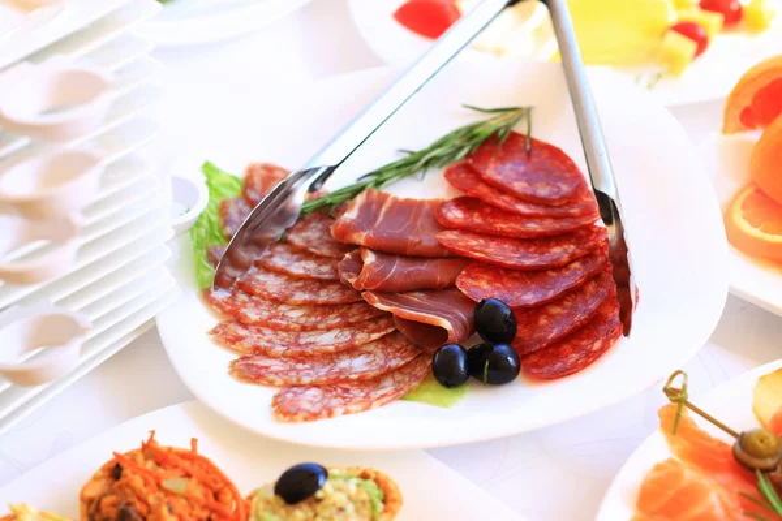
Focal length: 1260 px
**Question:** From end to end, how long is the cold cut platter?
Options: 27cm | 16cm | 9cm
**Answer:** 27cm

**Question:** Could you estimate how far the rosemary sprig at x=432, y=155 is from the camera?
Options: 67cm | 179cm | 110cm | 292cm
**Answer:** 67cm

